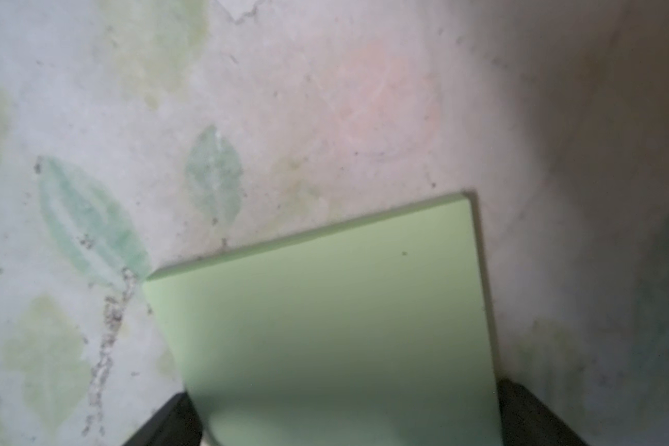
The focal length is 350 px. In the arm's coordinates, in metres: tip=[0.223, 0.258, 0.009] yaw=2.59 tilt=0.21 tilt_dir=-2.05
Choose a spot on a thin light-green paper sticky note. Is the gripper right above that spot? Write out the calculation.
Thin light-green paper sticky note: at (325, 330)
Going straight down, the gripper lands at: (357, 405)
Gap right in the picture: about -0.009 m
Gap up in the picture: about 0.023 m
Picture right, in the arm's axes = (cos(yaw), sin(yaw)) = (cos(2.59), sin(2.59)) = (-0.852, 0.524)
Picture up, in the arm's axes = (-sin(yaw), cos(yaw)) = (-0.524, -0.852)
Move = gap right * picture right + gap up * picture up = -0.009 * (-0.852, 0.524) + 0.023 * (-0.524, -0.852) = (-0.004, -0.024) m
Goal = tip + move = (0.223, 0.258) + (-0.004, -0.024) = (0.219, 0.234) m
Length of the move = sqrt((-0.004)^2 + (-0.024)^2) = 0.024 m
Lined up (within 0.02 m)? 0.024 >= 0.02, so no
